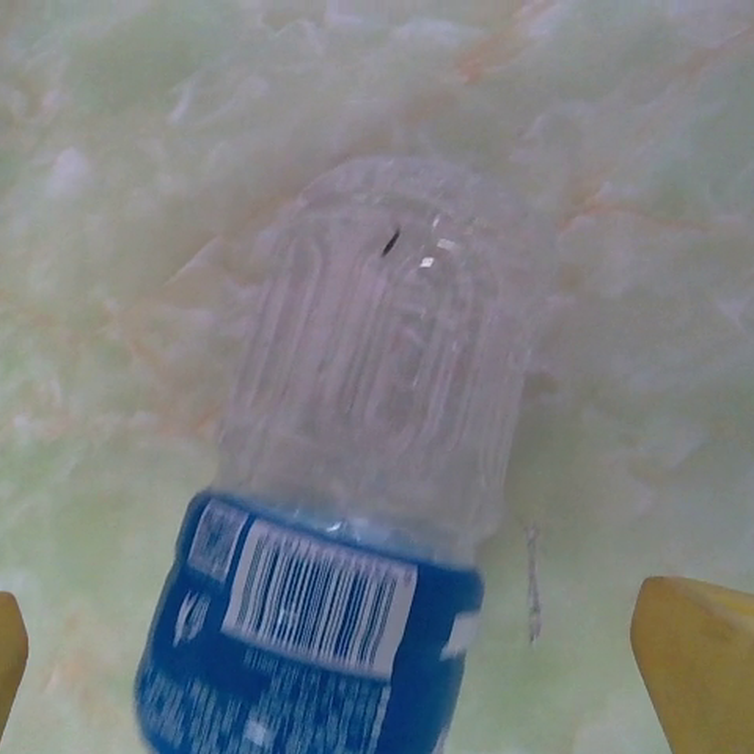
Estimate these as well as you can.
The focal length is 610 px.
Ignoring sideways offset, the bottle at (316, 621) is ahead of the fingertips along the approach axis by 0.5 cm.
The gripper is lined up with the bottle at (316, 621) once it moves 0.2 cm to the left and 0.6 cm down.
